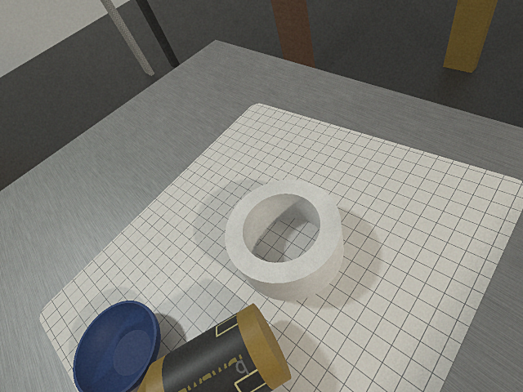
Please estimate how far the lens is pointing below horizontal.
50 deg
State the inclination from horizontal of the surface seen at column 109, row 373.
32 deg
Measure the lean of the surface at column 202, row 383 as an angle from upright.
71 deg
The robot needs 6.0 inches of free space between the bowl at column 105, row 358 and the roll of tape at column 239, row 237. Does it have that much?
no
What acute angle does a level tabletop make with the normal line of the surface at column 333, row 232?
90 deg
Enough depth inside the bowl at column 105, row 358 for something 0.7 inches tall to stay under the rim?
yes
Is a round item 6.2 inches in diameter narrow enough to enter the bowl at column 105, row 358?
no
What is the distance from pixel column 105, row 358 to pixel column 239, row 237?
7.1 inches
